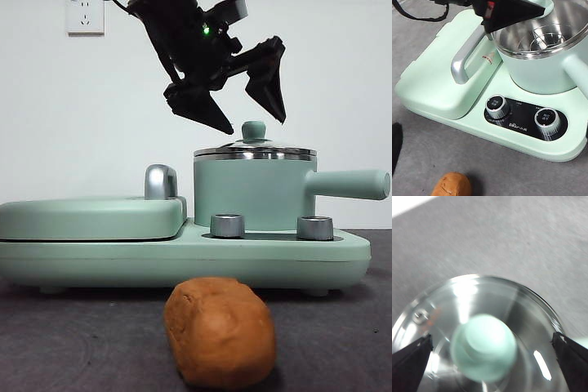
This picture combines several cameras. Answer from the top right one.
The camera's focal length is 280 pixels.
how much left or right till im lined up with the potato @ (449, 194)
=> Left: 6.0 centimeters
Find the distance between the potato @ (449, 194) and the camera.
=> Approx. 37.3 centimeters
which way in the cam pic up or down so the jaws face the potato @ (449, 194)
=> Down
